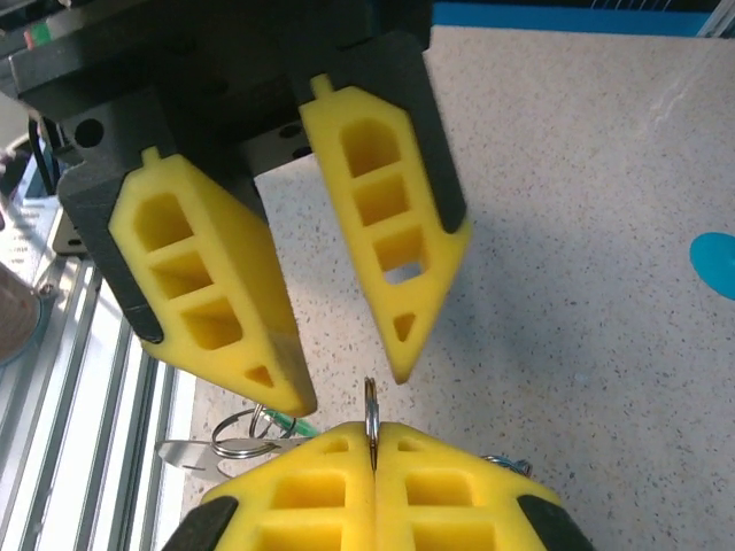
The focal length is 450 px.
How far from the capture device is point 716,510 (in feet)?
0.98

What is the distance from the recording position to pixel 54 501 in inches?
10.54

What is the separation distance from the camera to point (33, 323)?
0.31m

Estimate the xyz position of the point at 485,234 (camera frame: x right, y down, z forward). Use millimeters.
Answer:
(103, -40, 400)

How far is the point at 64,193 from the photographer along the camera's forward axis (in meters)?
0.09

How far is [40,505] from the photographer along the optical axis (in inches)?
10.47

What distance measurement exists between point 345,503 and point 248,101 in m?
0.09

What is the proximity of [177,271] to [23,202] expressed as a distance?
1.237 feet

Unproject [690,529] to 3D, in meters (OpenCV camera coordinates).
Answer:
(0.210, 0.163, 0.291)

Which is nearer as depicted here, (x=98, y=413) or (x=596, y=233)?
(x=98, y=413)

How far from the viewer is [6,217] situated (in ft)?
1.19

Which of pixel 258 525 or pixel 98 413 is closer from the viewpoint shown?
pixel 258 525

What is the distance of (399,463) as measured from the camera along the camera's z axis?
73mm

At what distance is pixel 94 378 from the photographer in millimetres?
306

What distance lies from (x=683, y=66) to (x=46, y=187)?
28.57 inches

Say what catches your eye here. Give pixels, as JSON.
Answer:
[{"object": "thin ring", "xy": [370, 396]}]

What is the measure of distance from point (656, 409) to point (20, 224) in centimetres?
51.7

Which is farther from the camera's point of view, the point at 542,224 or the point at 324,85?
the point at 542,224
